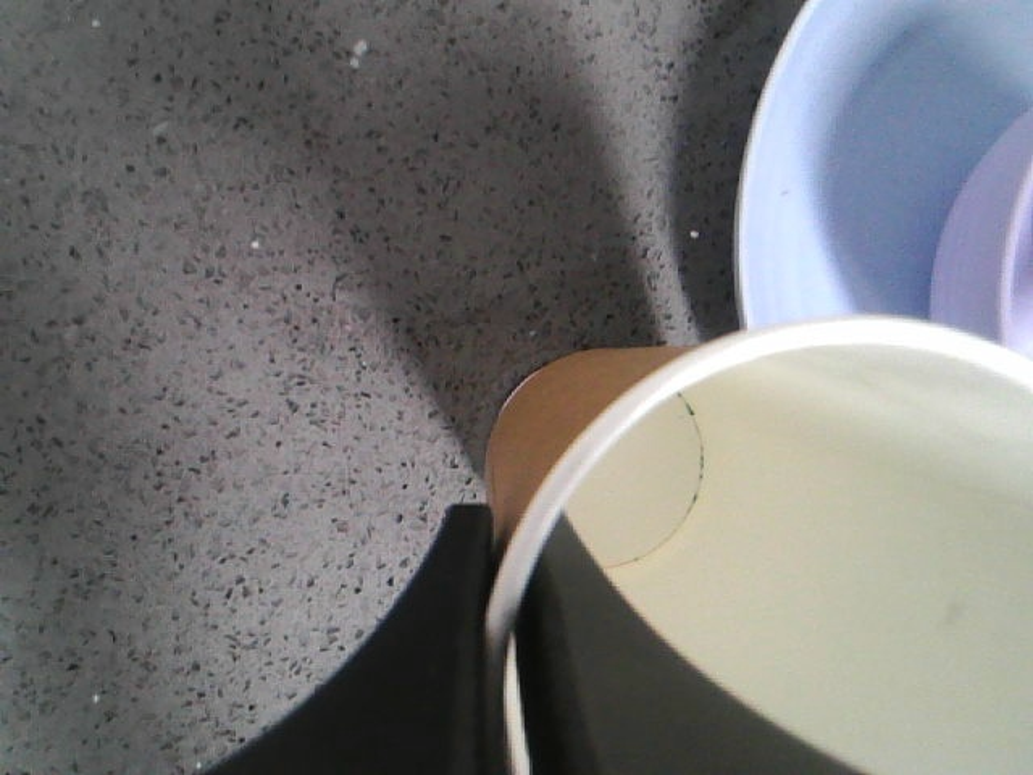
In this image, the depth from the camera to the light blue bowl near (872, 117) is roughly 22.2 centimeters.
